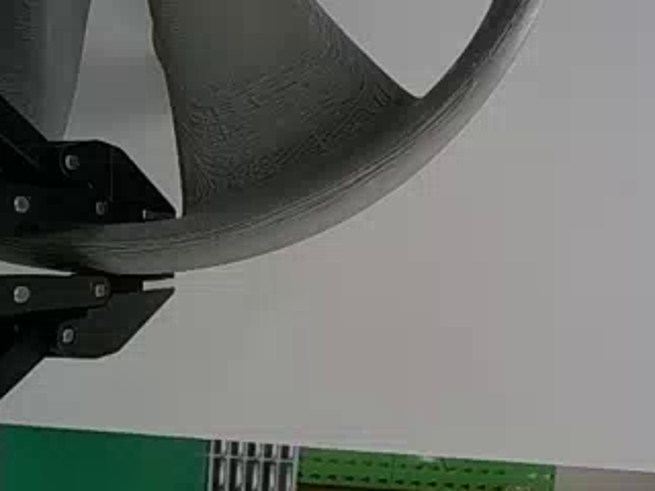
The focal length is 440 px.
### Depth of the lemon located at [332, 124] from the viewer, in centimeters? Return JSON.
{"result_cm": null}

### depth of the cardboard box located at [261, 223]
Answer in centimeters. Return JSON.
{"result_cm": null}

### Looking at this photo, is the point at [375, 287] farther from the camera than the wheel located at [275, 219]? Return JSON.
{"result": true}

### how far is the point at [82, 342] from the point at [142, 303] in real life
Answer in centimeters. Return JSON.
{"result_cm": 2.0}

